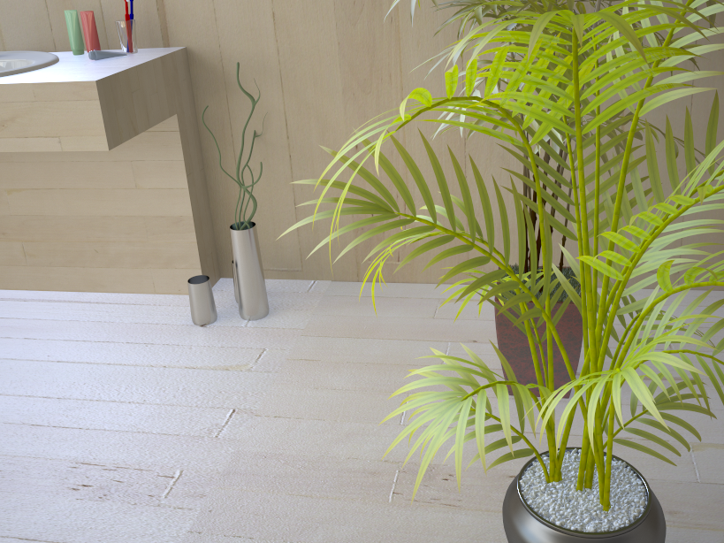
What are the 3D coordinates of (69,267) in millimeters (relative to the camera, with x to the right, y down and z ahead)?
(-969, -15, 2613)

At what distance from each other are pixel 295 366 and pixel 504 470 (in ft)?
2.20

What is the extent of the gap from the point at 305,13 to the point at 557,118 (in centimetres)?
142

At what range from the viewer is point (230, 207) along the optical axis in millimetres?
2546

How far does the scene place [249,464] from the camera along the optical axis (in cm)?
174

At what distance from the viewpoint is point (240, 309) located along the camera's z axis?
2.37m

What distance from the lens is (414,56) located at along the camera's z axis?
222 centimetres

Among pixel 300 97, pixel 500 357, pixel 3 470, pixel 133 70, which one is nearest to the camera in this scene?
pixel 500 357

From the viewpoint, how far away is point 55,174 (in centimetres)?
248

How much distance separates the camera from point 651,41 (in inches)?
39.7

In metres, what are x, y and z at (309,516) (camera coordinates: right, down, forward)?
(-0.10, 0.48, 1.58)

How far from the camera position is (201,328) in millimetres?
2342

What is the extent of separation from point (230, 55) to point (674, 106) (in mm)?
1293

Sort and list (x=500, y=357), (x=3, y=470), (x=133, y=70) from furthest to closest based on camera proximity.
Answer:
(x=133, y=70) > (x=3, y=470) > (x=500, y=357)

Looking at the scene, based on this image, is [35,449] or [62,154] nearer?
[35,449]

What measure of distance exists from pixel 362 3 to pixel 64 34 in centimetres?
96

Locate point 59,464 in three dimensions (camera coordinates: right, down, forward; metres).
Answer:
(-0.68, 0.43, 1.80)

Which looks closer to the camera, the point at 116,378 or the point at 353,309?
the point at 116,378

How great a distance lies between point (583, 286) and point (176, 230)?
5.12 feet

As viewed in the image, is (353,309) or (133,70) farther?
(353,309)

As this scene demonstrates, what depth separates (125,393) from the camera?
2.05 m

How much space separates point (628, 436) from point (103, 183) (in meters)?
1.69

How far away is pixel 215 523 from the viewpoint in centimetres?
158
